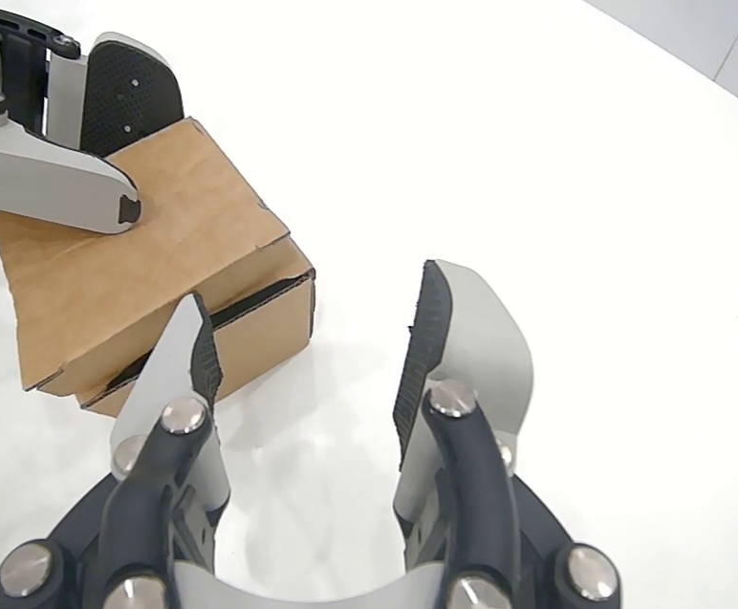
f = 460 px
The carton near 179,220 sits 0.147 m from the camera.
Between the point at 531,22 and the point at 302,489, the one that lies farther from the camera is the point at 531,22.
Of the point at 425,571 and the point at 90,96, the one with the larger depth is the point at 90,96.
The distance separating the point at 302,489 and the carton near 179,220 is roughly 0.131 m.
